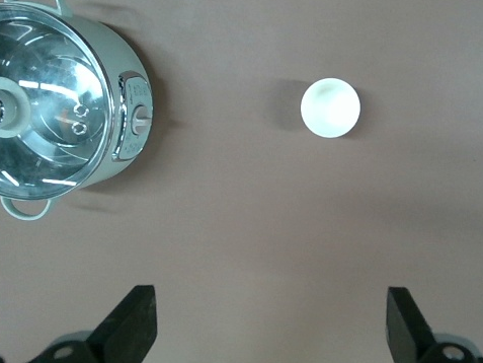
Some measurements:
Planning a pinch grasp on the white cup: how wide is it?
77mm
